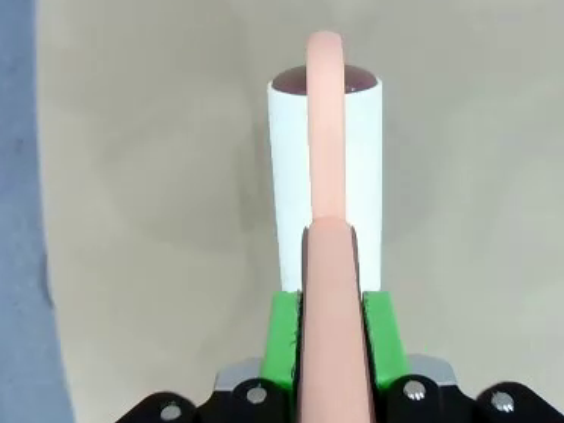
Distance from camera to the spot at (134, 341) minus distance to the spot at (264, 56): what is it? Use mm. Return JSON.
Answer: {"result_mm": 39}
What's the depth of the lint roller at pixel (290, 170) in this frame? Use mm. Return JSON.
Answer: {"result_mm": 190}
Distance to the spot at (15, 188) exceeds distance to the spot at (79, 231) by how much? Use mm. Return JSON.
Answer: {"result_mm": 696}
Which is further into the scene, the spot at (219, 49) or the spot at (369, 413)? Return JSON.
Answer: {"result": "spot at (219, 49)"}
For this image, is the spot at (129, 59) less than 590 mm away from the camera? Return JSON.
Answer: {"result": true}
